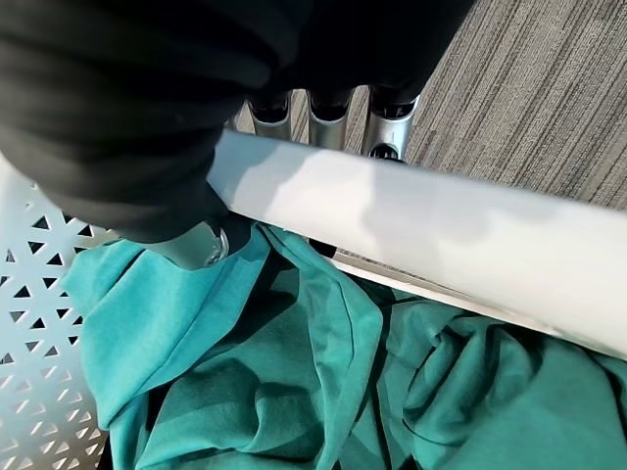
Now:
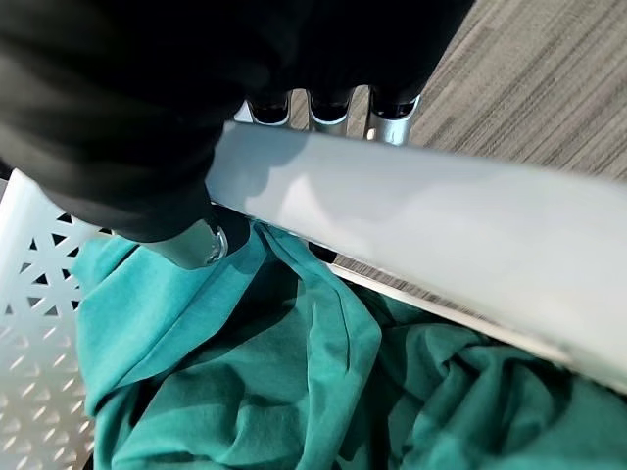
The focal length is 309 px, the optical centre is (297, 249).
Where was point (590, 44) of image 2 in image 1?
out of view
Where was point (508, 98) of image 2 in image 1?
hidden
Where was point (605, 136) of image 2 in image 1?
[493, 48]
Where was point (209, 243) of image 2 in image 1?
on the gripper
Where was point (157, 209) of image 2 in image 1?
on the gripper
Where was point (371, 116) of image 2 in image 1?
on the gripper
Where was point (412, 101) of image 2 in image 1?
on the gripper
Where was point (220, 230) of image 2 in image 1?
on the gripper
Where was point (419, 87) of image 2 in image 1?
on the gripper
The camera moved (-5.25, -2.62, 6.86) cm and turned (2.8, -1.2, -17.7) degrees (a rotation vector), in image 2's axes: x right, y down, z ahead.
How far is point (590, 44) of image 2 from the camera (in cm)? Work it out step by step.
Match in image 1: out of view, so can't triangulate
Estimated depth ≈ 57.8 cm
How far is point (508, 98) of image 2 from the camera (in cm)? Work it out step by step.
Match in image 1: hidden, so can't triangulate
Estimated depth ≈ 65.9 cm
